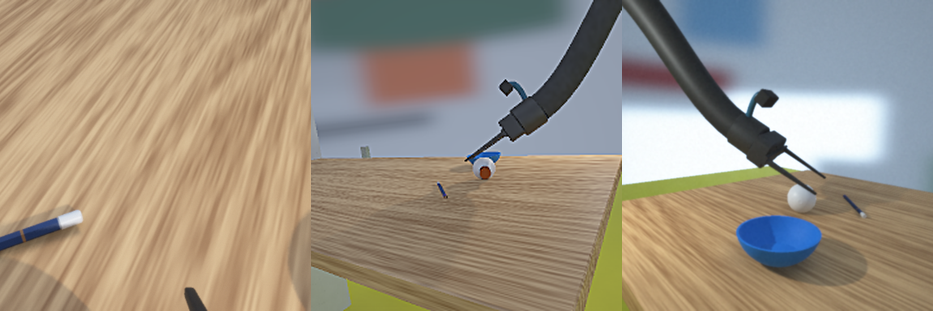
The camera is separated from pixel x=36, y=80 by 14.9 in.
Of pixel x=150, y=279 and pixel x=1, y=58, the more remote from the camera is pixel x=1, y=58.
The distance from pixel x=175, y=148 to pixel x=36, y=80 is 5.9 in.
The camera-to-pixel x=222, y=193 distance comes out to 10.8 in.
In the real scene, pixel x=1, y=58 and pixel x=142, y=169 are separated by 8.1 in, point to point.
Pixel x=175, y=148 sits 12.1 in from the camera.
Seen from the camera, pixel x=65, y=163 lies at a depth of 11.7 in.
